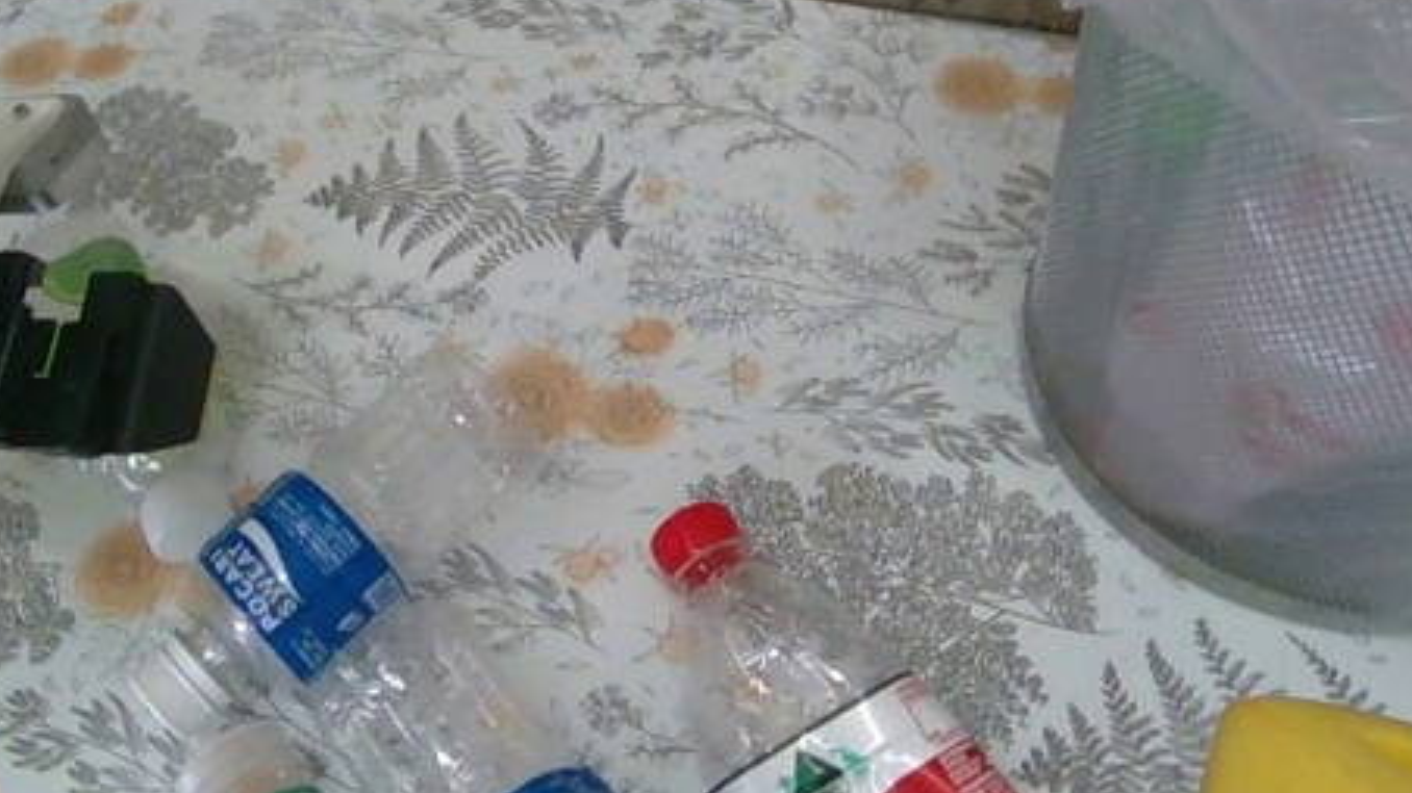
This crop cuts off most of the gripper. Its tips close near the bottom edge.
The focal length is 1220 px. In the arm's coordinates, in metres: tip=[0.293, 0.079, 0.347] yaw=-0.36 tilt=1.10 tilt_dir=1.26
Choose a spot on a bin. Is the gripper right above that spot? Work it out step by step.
Bin: pixel (1326, 338)
Spot straight below the gripper: below the image
Offset right in the image ≈ 0.175 m
Offset up in the image ≈ 0.152 m
Image right, in the arm's axes = (cos(yaw), sin(yaw)) = (cos(-0.36), sin(-0.36)) = (0.936, -0.352)
Image up, in the arm's axes = (-sin(yaw), cos(yaw)) = (0.352, 0.936)
Move = offset right × image right + offset up × image up = 0.175 × (0.936, -0.352) + 0.152 × (0.352, 0.936) = (0.217, 0.081) m
Target = tip + move = (0.293, 0.079) + (0.217, 0.081) = (0.510, 0.160) m
Length of the move = √(0.217² + 0.081²) = 0.232 m
Lined up (within 0.02 m)? 0.232 ≥ 0.02, so no
